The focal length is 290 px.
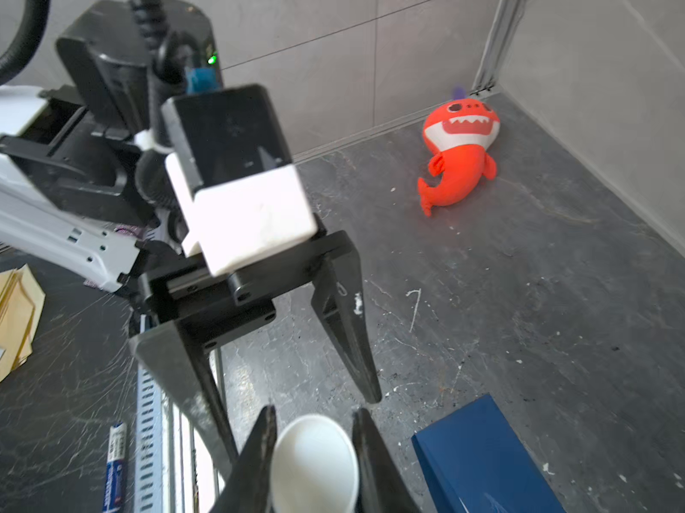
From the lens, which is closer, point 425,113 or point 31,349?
point 31,349

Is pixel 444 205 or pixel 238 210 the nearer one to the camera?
pixel 238 210

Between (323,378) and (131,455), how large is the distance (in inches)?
11.40

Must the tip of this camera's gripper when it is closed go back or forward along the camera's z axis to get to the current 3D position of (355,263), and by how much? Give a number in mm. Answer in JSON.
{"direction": "forward", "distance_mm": 75}

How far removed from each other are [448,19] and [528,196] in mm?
373

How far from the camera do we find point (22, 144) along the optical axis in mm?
155

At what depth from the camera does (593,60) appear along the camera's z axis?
0.53m

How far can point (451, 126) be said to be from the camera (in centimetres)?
52.4

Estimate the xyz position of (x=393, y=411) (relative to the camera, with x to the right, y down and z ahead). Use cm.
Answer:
(6.6, 19.6, 39.4)

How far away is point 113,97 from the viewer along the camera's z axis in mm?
127

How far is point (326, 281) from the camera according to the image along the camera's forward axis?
0.567 ft

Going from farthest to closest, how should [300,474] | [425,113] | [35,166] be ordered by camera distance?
[425,113]
[35,166]
[300,474]

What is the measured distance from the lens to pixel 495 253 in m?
0.49

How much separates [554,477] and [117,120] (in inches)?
20.54

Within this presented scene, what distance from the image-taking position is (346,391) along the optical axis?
0.41 meters

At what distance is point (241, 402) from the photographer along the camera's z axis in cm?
40.9

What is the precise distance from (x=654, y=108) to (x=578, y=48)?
0.16m

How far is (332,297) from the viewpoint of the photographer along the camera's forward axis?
173 mm

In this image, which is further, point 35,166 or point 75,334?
point 75,334

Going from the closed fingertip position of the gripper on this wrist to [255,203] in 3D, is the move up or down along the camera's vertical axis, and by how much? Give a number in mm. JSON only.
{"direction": "up", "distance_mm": 63}

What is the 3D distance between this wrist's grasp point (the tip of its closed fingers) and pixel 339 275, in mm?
80

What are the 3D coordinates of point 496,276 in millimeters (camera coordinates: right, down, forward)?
(238, 29, 475)

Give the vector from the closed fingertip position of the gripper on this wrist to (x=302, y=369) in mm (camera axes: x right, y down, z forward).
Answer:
(-52, 107, 331)

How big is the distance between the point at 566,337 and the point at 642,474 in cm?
14.4

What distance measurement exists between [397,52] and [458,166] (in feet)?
0.94

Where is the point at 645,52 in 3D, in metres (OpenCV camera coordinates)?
(0.437, -0.278, 0.463)

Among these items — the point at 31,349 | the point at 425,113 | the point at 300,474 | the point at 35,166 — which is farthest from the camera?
the point at 425,113
